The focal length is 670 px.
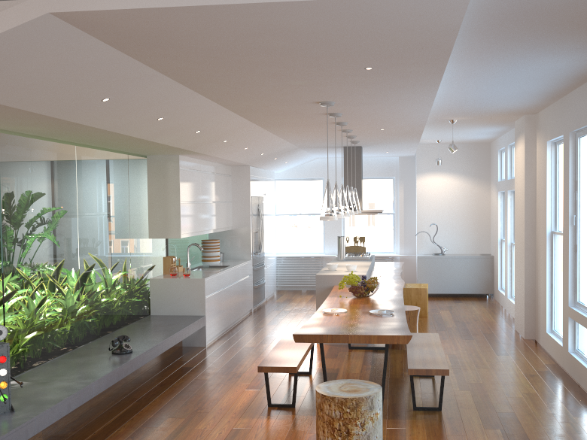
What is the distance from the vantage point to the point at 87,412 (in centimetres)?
549

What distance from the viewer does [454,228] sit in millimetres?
11872

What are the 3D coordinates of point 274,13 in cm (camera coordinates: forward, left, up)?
(297, 8, 91)

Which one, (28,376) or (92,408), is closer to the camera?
(28,376)

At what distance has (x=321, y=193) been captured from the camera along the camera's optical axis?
12.9m

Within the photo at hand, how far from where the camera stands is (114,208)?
7.08 metres

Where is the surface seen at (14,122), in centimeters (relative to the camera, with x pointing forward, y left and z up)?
(474, 193, 67)

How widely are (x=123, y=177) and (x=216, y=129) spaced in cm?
132

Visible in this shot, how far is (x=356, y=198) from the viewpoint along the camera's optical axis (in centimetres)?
916

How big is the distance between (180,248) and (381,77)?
531cm

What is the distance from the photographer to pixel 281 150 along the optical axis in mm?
9750

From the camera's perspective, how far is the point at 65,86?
3951mm

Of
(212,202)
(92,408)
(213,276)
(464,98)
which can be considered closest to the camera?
(92,408)

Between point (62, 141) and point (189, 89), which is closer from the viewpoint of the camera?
point (189, 89)

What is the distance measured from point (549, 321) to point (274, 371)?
3.62 metres

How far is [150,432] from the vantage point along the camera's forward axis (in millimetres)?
4977

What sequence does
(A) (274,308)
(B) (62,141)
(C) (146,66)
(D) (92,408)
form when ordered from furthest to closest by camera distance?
(A) (274,308) → (B) (62,141) → (D) (92,408) → (C) (146,66)

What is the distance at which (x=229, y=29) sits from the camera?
3.24 metres

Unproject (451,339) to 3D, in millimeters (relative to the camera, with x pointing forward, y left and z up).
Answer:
(8029, -1920, -1457)

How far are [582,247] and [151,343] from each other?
4.16 metres

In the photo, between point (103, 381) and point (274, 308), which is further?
point (274, 308)

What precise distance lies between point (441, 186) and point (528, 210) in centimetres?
401

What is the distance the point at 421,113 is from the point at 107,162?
321 cm
